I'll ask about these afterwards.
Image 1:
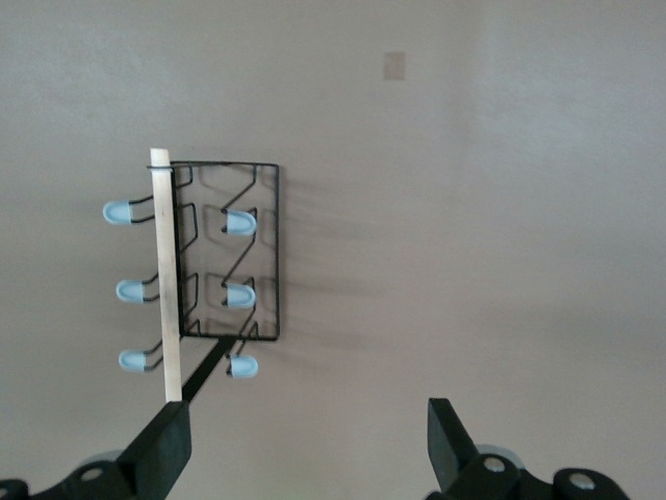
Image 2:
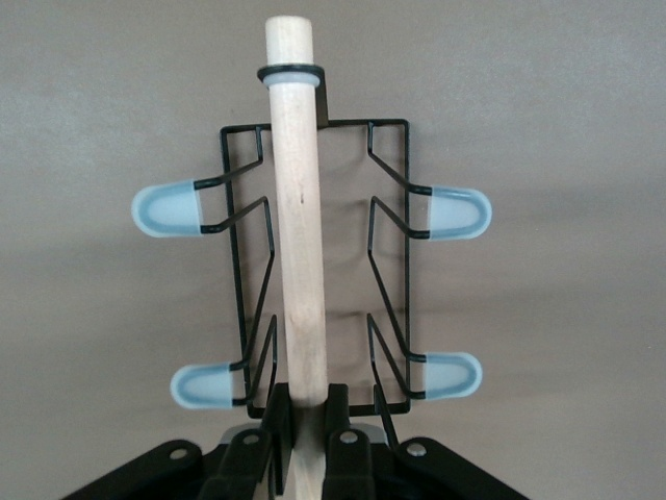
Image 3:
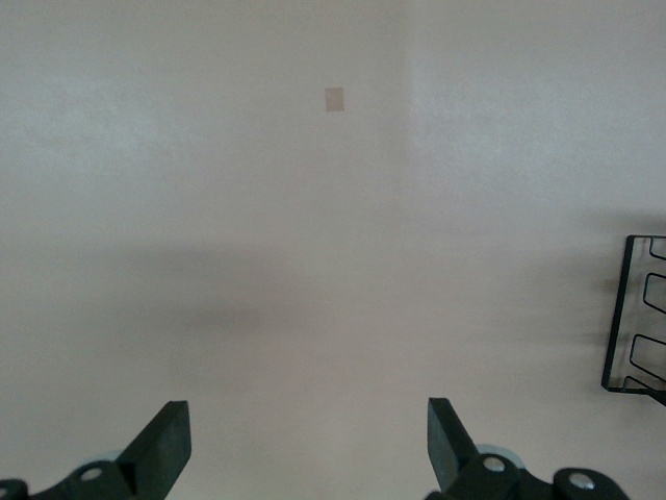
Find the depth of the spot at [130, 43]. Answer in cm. 51.6
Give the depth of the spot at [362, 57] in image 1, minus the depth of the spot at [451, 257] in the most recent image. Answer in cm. -10.8
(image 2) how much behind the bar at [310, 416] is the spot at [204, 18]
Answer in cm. 12.4
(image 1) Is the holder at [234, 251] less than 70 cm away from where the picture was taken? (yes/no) yes
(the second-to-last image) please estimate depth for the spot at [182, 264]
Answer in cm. 30.3
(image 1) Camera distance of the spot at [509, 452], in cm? 55.6
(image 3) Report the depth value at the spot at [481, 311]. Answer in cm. 56.7
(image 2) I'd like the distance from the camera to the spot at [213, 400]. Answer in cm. 16.2
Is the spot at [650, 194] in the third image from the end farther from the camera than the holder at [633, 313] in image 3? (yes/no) no
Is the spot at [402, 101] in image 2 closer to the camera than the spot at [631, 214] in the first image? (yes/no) yes
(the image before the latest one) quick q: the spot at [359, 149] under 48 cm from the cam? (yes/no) yes
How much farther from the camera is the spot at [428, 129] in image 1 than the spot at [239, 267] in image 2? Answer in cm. 15.9
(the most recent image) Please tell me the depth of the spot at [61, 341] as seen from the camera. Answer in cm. 59.0
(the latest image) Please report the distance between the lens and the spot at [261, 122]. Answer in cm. 53.0
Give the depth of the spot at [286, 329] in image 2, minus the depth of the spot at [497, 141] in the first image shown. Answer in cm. -32.2
